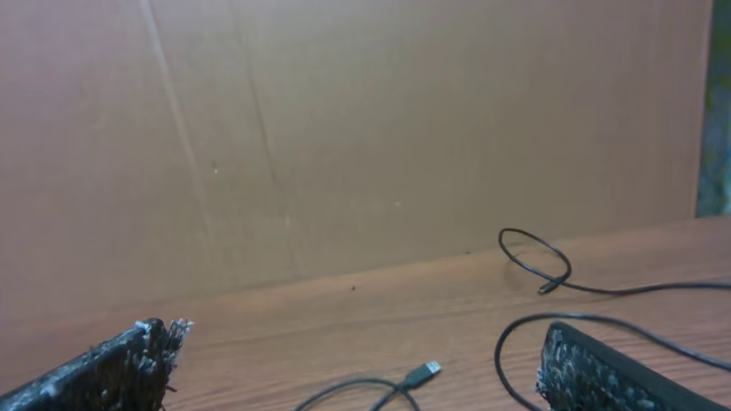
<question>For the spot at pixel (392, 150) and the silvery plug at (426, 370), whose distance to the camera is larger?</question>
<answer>spot at pixel (392, 150)</answer>
